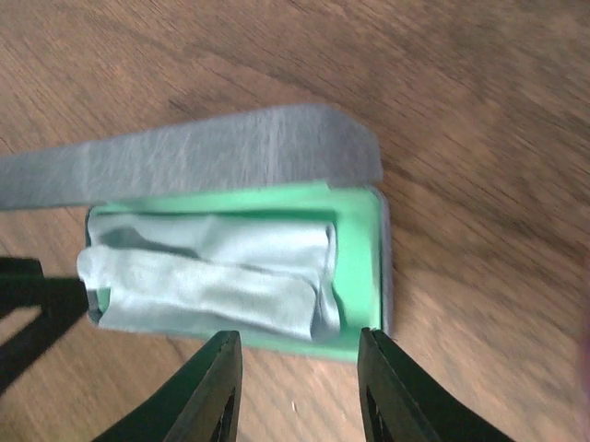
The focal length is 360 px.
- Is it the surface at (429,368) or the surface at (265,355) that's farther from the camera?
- The surface at (265,355) is more distant.
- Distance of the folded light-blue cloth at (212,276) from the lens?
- Estimated at 17.2 centimeters.
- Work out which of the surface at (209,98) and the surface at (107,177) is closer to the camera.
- The surface at (107,177), by the look of it.
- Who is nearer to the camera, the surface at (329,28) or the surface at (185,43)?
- The surface at (329,28) is closest.
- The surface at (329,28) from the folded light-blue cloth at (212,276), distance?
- Close to 12.5 centimeters.
